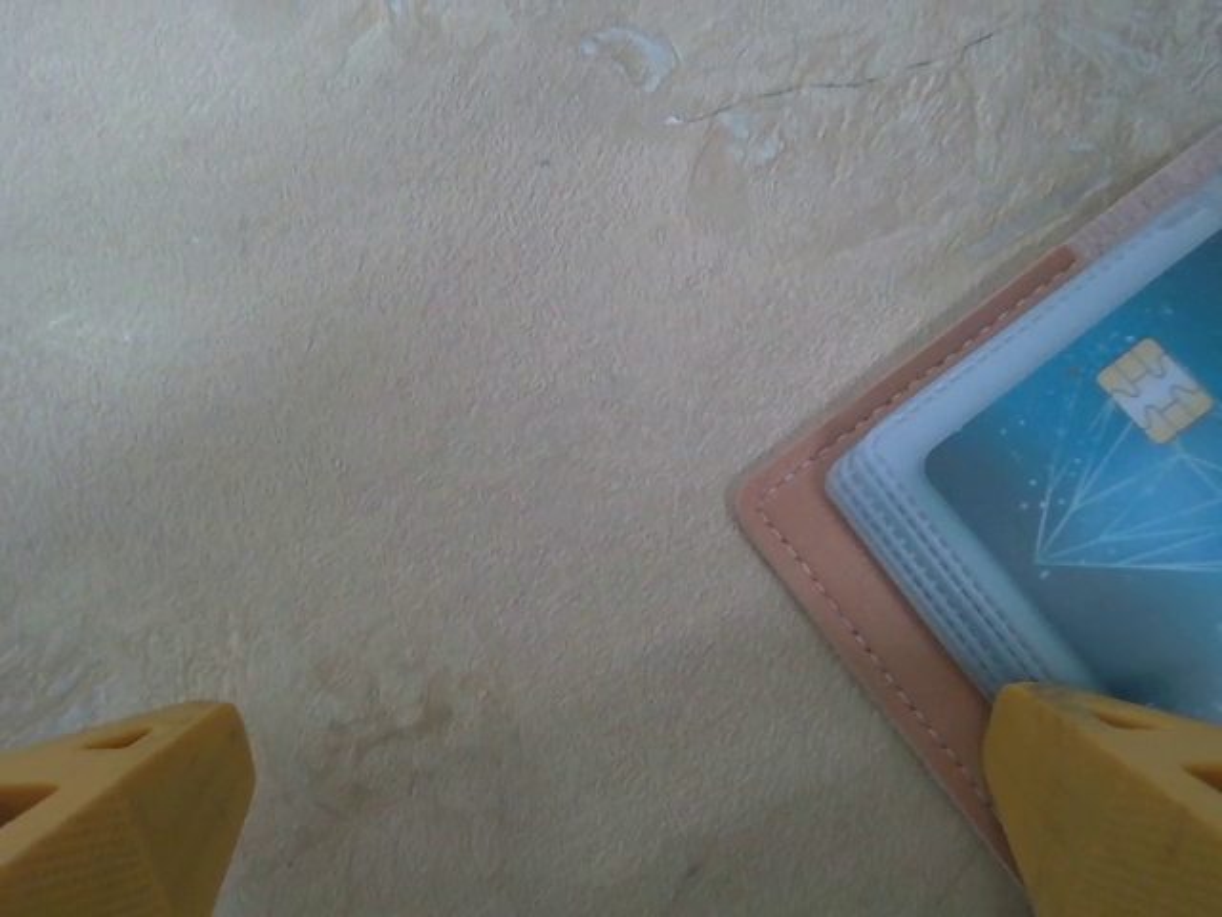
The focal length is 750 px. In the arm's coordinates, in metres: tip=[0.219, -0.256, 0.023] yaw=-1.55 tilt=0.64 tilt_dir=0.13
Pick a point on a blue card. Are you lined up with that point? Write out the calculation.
Blue card: at (1083, 476)
Spot straight below the gripper: (614, 714)
Error right in the image ≈ 0.058 m
Error up in the image ≈ 0.031 m
Image right, in the arm's axes = (cos(yaw), sin(yaw)) = (cos(-1.55), sin(-1.55)) = (0.021, -1.000)
Image up, in the arm's axes = (-sin(yaw), cos(yaw)) = (1.000, 0.021)
Move = error right × image right + error up × image up = 0.058 × (0.021, -1.000) + 0.031 × (1.000, 0.021) = (0.032, -0.057) m
New position = tip + move = (0.219, -0.256) + (0.032, -0.057) = (0.251, -0.313) m
Distance to move = √(0.032² + (-0.057)²) = 0.065 m
Lined up (within 0.02 m)? 0.065 ≥ 0.02, so no
